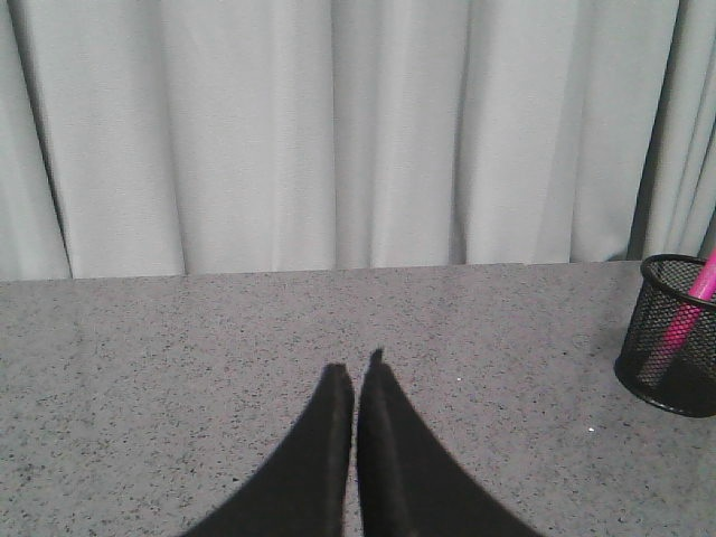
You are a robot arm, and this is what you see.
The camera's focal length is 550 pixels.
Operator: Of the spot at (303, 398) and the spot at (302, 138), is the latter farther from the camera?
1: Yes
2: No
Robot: 1: Yes
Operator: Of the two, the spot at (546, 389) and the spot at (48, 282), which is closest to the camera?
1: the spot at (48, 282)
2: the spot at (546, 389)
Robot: 2: the spot at (546, 389)
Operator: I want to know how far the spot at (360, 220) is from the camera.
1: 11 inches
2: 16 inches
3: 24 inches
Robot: 3: 24 inches
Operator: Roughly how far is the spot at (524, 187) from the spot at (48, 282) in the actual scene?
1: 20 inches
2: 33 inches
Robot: 1: 20 inches
